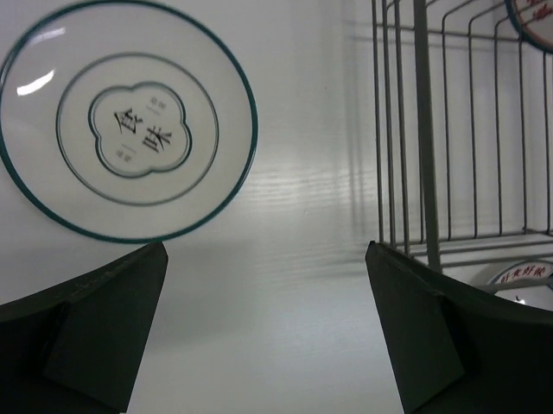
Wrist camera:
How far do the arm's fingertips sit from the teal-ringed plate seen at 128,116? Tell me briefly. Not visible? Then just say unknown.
About 17.8 cm from the teal-ringed plate seen at 128,116.
